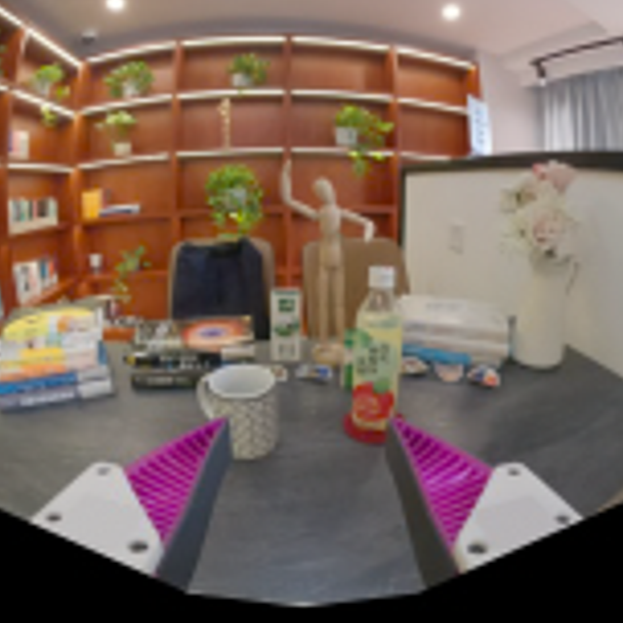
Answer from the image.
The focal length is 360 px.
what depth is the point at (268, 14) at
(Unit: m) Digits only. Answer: 1.80
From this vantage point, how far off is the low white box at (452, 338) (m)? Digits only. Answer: 0.61
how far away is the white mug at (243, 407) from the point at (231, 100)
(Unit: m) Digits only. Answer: 2.41
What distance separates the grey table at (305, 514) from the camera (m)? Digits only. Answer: 0.32
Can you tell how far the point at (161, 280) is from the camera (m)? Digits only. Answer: 2.49
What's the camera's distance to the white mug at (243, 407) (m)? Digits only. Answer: 0.38
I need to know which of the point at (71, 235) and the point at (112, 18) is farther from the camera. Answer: point at (71, 235)
